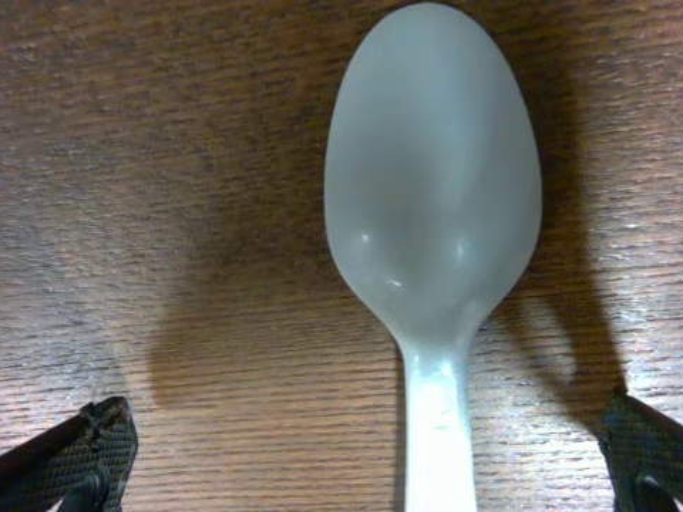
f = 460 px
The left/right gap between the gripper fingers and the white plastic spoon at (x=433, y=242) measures 12 mm to the right.
